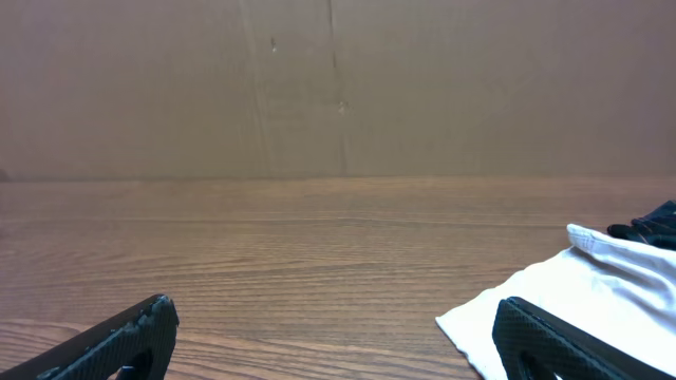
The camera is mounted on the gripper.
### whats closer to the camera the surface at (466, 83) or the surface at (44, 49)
the surface at (466, 83)

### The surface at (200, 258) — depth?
452 mm

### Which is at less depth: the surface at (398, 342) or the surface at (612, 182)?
the surface at (398, 342)

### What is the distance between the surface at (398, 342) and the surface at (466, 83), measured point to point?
413 mm

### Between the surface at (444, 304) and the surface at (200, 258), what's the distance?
309 mm

